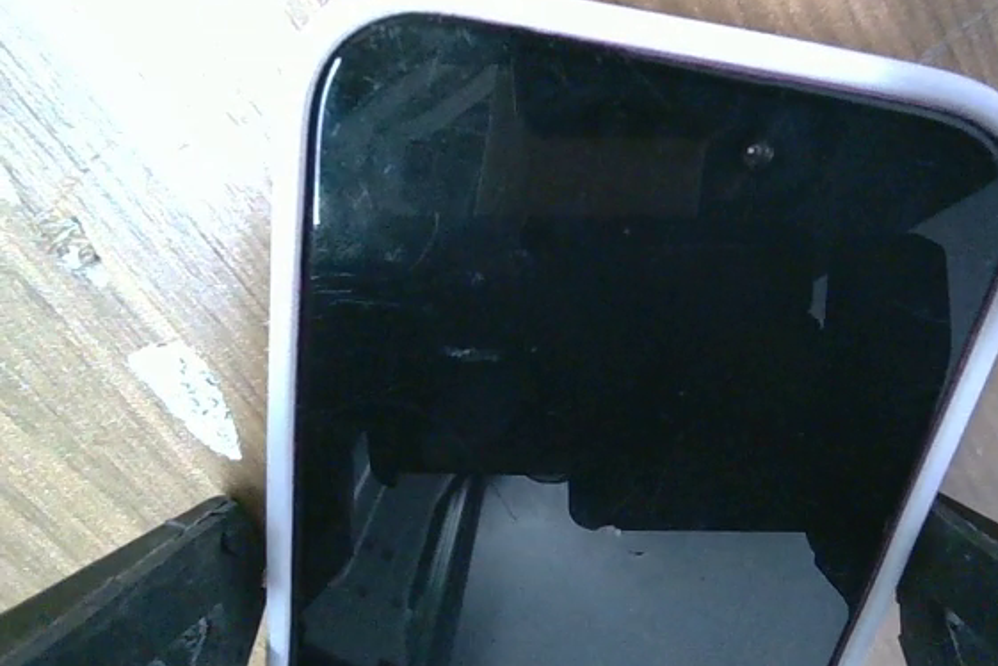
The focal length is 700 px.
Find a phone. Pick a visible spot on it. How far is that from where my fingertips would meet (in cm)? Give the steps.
Where the fingertips would meet: pixel (575, 532), depth ~ 9.6 cm
Phone: pixel (646, 294), depth ~ 7.6 cm
Forward = object depth - fingertip depth = 7.6 - 9.6 = -2.0 cm
Right of the fingertips ~ 0.8 cm
Down from the fingertips ~ -3.3 cm
Total distance = sqrt(forward**2 + right**2 + down**2) = sqrt((-2.0)**2 + 0.8**2 + (-3.3)**2) = 3.9 cm
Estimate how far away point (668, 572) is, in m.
0.088
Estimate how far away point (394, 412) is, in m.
0.080
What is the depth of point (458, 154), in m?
0.070
